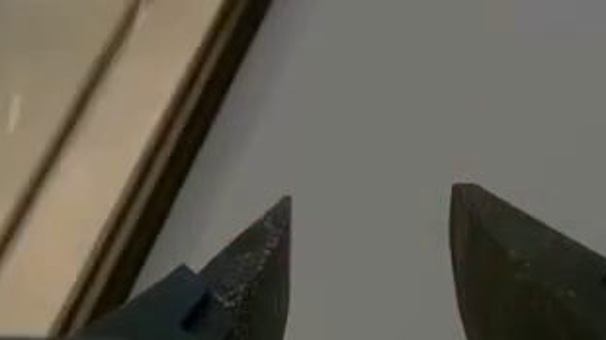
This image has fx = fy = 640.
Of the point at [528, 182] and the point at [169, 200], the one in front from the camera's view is the point at [528, 182].
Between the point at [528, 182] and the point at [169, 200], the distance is 17.6 centimetres.
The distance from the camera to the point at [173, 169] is 33.4 centimetres.
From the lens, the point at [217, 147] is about 33.9 centimetres away.
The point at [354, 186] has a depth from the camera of 29.2 centimetres.
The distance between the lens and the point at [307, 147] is 31.4 centimetres.
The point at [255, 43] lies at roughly 36.3 centimetres from the camera.
